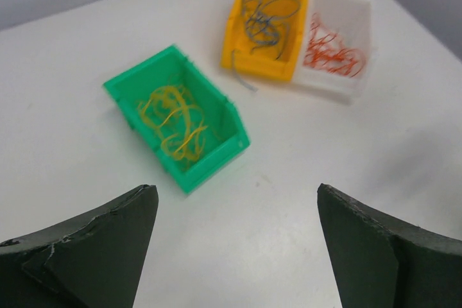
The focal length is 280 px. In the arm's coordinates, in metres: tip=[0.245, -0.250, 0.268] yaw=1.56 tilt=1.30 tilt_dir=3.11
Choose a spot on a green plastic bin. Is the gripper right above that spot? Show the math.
Green plastic bin: at (130, 88)
Going straight down, the gripper lands at: (220, 247)
Offset right in the image ~ -0.137 m
Offset up in the image ~ 0.209 m
Image right, in the arm's axes = (cos(yaw), sin(yaw)) = (cos(1.56), sin(1.56)) = (0.011, 1.000)
Image up, in the arm's axes = (-sin(yaw), cos(yaw)) = (-1.000, 0.011)
Move = offset right * image right + offset up * image up = -0.137 * (0.011, 1.000) + 0.209 * (-1.000, 0.011) = (-0.211, -0.135) m
New position = tip + move = (0.245, -0.250) + (-0.211, -0.135) = (0.034, -0.385) m
Distance to move = sqrt((-0.211)**2 + (-0.135)**2) = 0.250 m
Lined up (within 0.02 m)? 0.250 >= 0.02, so no
